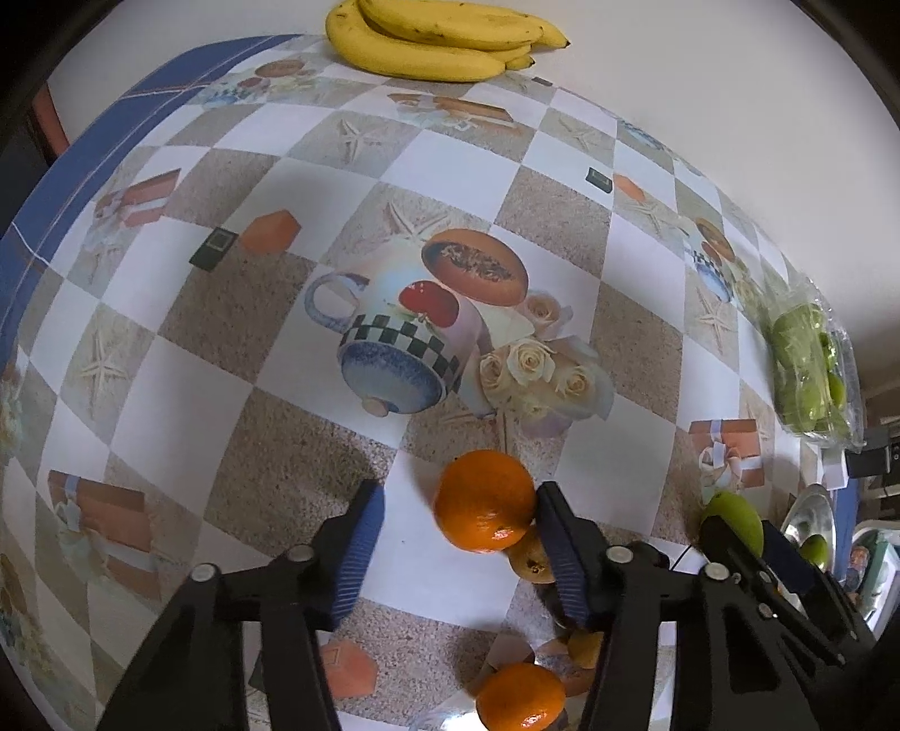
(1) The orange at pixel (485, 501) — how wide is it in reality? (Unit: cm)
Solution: 3.4 centimetres
